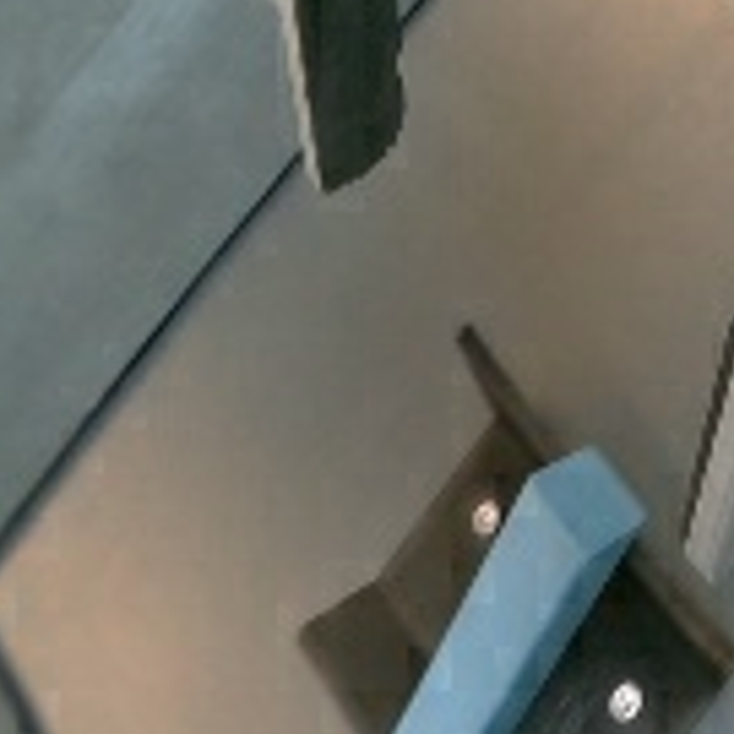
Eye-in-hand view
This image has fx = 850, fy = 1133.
Operator: How much is the distance from pixel (383, 622) to pixel (464, 84) in cm? Leave out the unit.
Robot: 18.9
Operator: Compute the depth of pixel (714, 84) in camera coordinates. Answer in cm. Leave out the unit.
Robot: 35.7
Operator: Find the distance between pixel (714, 84) and pixel (671, 448). Answer in cm. Leave out the unit.
Robot: 12.3
Operator: Between pixel (704, 671) and pixel (464, 84), which is nearer the lens?
Robot: pixel (704, 671)
Operator: Which lies at the greater depth: pixel (383, 622) or pixel (258, 470)?
Robot: pixel (258, 470)
